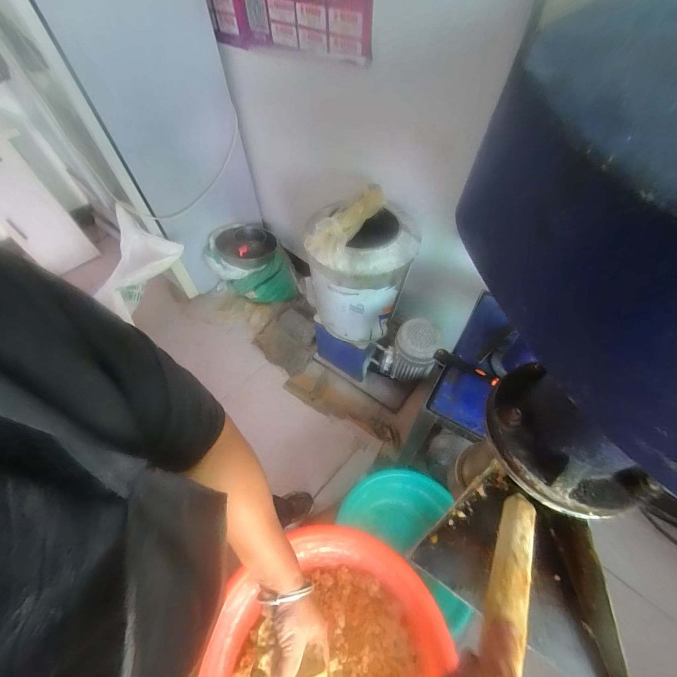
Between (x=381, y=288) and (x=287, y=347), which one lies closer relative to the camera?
(x=381, y=288)

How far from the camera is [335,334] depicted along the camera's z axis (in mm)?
1317

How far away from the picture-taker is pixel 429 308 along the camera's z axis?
1.340m

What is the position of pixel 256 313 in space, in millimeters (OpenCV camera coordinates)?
(-498, -150, 1923)

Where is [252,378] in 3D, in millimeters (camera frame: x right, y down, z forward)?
(-430, 197, 1575)

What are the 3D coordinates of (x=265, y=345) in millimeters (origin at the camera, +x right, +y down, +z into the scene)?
(-408, 40, 1778)

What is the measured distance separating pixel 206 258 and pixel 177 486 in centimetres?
170.2

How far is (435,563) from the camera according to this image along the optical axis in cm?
27.6

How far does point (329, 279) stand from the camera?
981 mm

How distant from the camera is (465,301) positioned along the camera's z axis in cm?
124.8

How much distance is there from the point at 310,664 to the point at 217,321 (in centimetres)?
167.9

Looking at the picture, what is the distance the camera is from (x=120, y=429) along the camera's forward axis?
7.43 inches

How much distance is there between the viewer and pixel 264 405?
151.8 cm

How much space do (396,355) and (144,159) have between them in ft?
4.585

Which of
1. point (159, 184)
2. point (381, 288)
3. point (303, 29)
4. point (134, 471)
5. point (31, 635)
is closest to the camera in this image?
point (31, 635)

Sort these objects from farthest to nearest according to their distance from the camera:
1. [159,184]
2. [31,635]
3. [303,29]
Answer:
[159,184] → [303,29] → [31,635]

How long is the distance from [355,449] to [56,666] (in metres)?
1.262

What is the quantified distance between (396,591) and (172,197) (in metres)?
1.712

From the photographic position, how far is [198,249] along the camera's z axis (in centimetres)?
178.2

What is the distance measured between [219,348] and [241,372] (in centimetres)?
21.3

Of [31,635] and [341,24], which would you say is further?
[341,24]

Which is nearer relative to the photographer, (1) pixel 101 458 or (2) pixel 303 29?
(1) pixel 101 458

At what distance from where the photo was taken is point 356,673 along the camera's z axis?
1.863 feet
